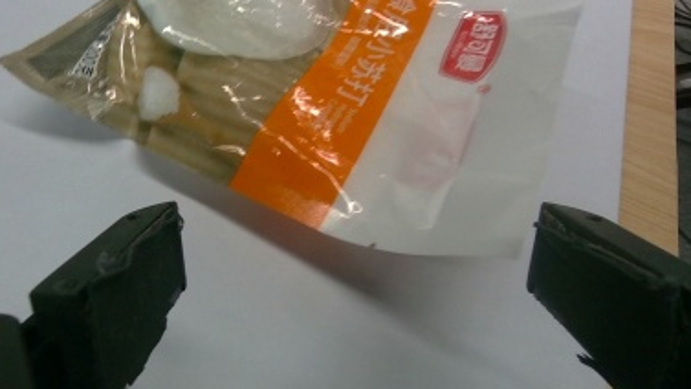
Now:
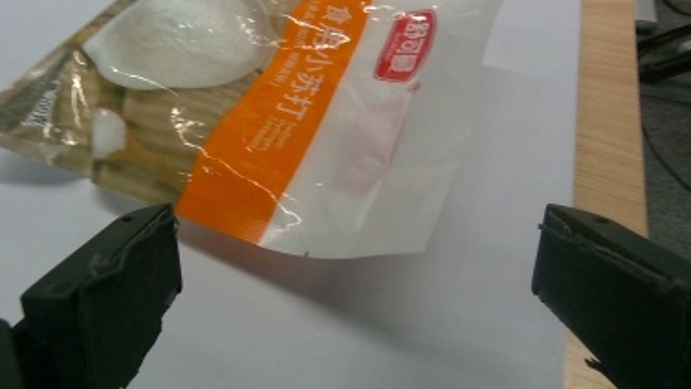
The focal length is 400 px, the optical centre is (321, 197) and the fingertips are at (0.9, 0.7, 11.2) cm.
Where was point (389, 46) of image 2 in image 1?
[455, 44]
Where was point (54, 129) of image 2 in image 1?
[99, 82]
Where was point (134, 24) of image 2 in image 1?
out of view
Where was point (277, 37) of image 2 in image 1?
[338, 18]
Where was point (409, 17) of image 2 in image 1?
[476, 17]
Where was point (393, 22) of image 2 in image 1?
[459, 20]
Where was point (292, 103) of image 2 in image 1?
[352, 88]
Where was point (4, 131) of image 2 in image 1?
[47, 77]
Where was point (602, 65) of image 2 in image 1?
[643, 91]
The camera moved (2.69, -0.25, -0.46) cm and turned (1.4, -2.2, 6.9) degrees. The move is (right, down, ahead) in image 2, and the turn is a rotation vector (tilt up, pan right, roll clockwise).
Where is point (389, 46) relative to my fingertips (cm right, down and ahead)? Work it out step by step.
Same point in image 1: (455, 44)
Lens distortion: small
With the camera's turn undone = (455, 44) rotated by (-1.4, 2.2, -6.9) degrees = (452, 37)
Disparity in x = 452 - 389 = 63 px
Pixels from centre = 452 - 321 = 131 px
Depth = (focal length * move right - pixels from centre * move ahead) / disparity = (400 * 2.69 - 131 * (-0.46)) / 63 = (1076 - (-60.26)) / 63 = 1136.26 / 63 = 18.0 cm
Right of the camera = (x - centre x) * depth / focal length = (389 - 321) * 18.0 / 400 = 3.1 cm
Down from the camera = (y - centre y) * depth / focal length = (46 - 197) * 18.0 / 400 = -6.8 cm
From the fingertips = (right, down, depth) - fingertips = (3.1, -6.8, 18.0) - (0.9, 0.7, 11.2) = (2.2, -7.5, 6.8) cm
Would closing now pinch that exact spot? no
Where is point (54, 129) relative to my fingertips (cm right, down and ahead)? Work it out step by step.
Same point in image 1: (99, 82)
Lens distortion: small
With the camera's turn undone = (99, 82) rotated by (-1.4, 2.2, -6.9) degrees = (109, 121)
Disparity in x = 109 - 54 = 55 px
Pixels from centre = 109 - 321 = -212 px
Depth = (focal length * move right - pixels from centre * move ahead) / disparity = (400 * 2.69 - (-212) * (-0.46)) / 55 = (1076 - 97.52) / 55 = 978.48 / 55 = 17.8 cm
Right of the camera: about -12.0 cm
Down from the camera: about -3.1 cm
From the fingertips = (right, down, depth) - fingertips = (-12.0, -3.1, 17.8) - (0.9, 0.7, 11.2) = (-12.9, -3.8, 6.6) cm
Would closing now pinch that exact spot? no
